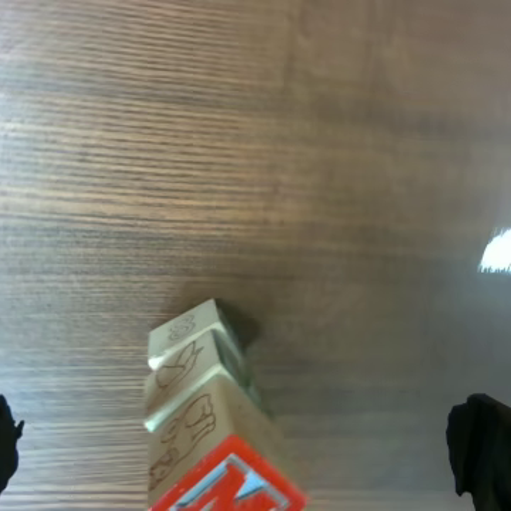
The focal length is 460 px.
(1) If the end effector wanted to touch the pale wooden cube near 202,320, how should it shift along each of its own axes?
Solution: left 1.3 centimetres; down 2.8 centimetres; forward 7.8 centimetres
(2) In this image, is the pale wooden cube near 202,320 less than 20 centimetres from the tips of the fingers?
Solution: yes
